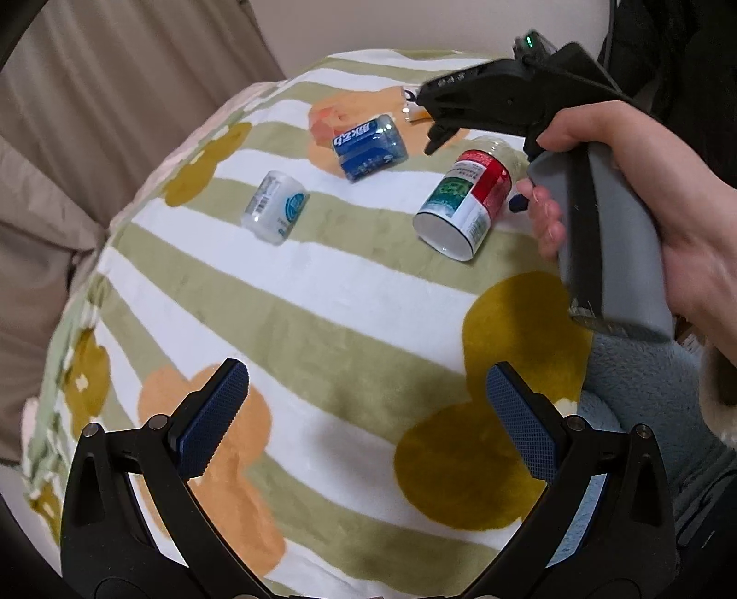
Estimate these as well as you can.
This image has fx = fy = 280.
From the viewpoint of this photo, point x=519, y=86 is 0.10 meters away.
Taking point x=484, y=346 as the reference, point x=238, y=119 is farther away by 0.34 meters.
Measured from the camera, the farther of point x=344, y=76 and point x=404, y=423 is point x=344, y=76.
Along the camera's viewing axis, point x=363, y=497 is 0.18 meters out.
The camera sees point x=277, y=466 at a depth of 0.20 meters.
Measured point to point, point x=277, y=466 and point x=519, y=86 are 0.32 meters apart.
